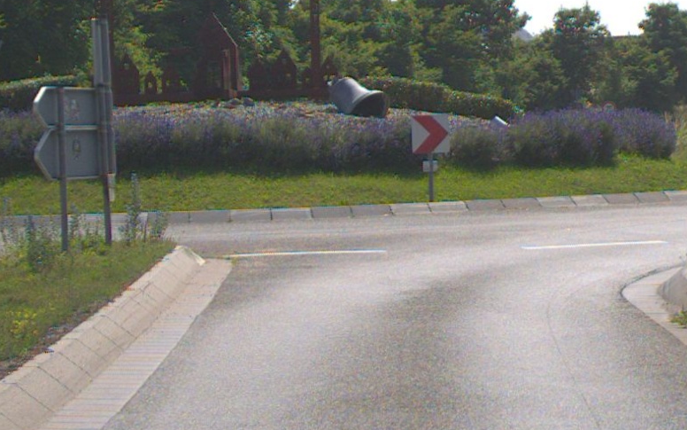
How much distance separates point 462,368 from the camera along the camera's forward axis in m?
17.0

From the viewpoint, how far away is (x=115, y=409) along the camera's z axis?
14.5 meters

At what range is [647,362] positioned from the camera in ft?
56.1

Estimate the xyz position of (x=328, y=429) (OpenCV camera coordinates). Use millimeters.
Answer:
(-65, 919, 13121)

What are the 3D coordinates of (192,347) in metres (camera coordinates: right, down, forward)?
(-0.92, 0.81, 18.60)

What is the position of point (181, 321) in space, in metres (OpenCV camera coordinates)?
(-1.15, 0.75, 21.66)

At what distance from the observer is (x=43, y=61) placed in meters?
79.2

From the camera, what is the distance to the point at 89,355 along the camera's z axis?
54.9ft

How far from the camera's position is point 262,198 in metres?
41.4

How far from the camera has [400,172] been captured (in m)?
42.5

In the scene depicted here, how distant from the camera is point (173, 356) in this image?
17838 mm

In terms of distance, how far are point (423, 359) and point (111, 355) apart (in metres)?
1.83

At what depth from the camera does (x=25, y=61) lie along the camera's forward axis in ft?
260
